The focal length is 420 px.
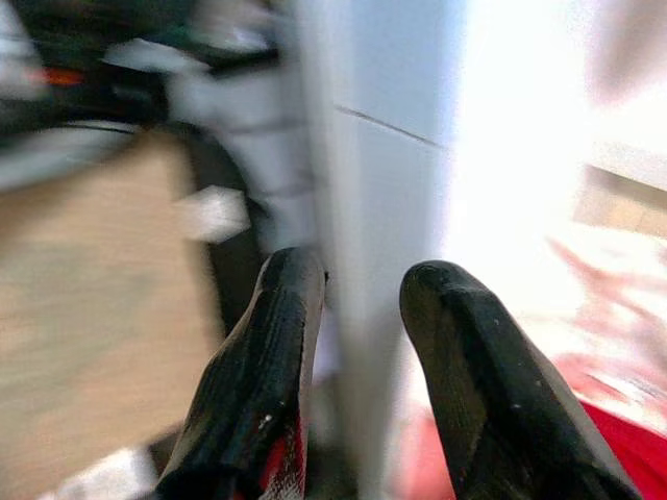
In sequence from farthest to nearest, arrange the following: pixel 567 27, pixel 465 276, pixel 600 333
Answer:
1. pixel 600 333
2. pixel 567 27
3. pixel 465 276

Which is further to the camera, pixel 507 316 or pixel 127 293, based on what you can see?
pixel 127 293

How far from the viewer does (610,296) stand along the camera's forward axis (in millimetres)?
366

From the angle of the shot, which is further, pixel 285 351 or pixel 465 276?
pixel 465 276

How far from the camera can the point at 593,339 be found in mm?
365

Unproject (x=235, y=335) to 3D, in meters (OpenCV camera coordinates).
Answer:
(-0.015, 0.014, 0.067)

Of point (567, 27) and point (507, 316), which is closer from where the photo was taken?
point (507, 316)

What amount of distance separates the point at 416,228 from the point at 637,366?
8.56 inches

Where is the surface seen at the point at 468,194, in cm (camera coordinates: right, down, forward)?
(10.2, -3.7, 30.8)

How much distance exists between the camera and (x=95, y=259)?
0.37m

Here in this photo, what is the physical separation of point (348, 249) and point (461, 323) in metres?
0.36

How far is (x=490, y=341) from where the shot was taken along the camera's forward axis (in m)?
0.07

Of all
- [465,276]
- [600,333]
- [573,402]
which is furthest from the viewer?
[600,333]

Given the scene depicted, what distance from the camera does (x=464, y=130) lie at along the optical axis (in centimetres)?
27.2

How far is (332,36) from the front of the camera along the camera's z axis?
1.076ft

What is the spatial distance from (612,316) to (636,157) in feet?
0.48

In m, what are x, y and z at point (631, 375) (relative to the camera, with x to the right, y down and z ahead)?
(0.247, 0.107, 0.342)

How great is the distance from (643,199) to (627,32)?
0.15 metres

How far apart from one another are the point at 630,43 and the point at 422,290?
373 millimetres

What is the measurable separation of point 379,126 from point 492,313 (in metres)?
0.27

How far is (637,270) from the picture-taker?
1.167 feet

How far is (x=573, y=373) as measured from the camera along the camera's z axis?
35.2cm

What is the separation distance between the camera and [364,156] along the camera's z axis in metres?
0.35
